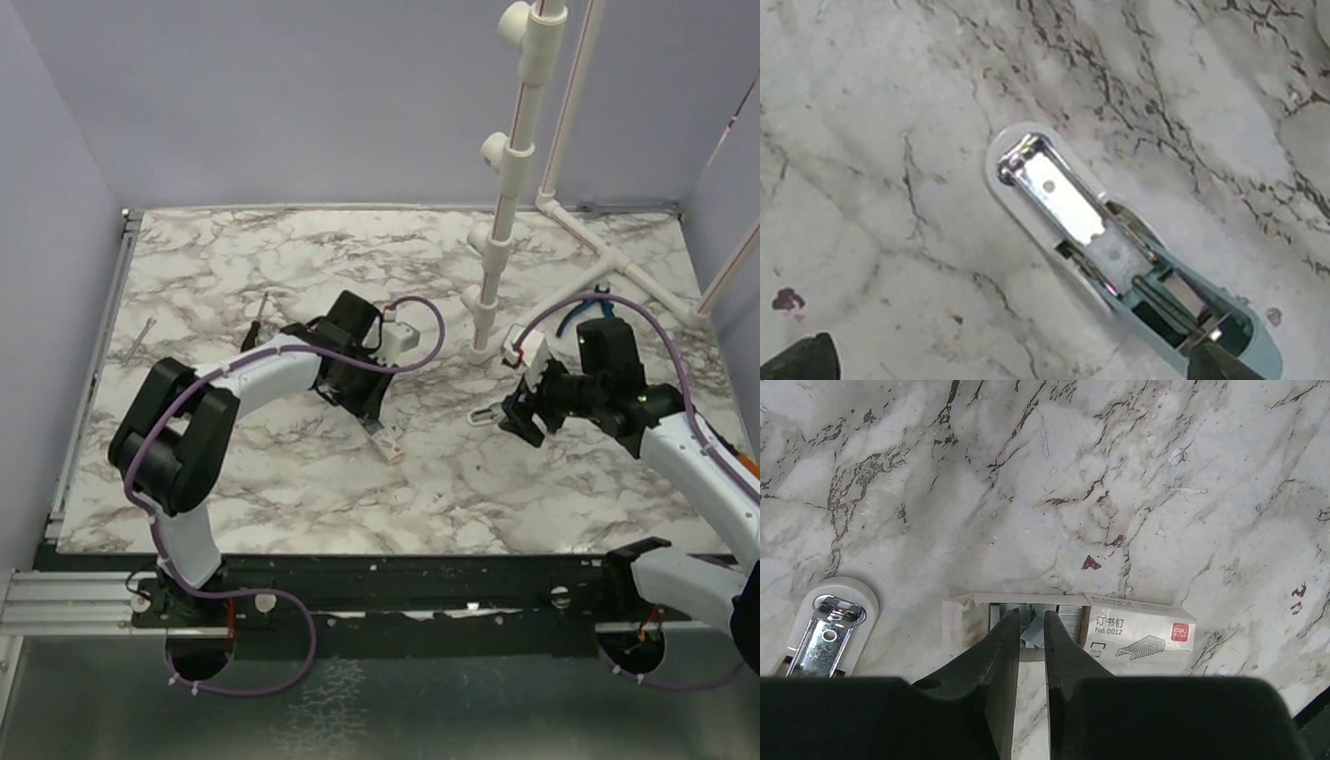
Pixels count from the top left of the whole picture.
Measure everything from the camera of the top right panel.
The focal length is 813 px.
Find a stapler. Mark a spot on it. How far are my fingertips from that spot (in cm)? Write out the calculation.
Where the fingertips would meet: at (1007, 364), depth ~ 14.9 cm
Stapler: at (1126, 263), depth ~ 24.1 cm
Ahead = object depth - fingertip depth = 24.1 - 14.9 = 9.2 cm
Right of the fingertips ~ 3.2 cm
Down from the fingertips ~ -1.8 cm
Distance = sqrt(ahead**2 + right**2 + down**2) = sqrt(9.2**2 + 3.2**2 + (-1.8)**2) = 9.9 cm
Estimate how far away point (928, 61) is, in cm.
25.7
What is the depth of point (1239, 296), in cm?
26.4
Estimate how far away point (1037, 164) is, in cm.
25.4
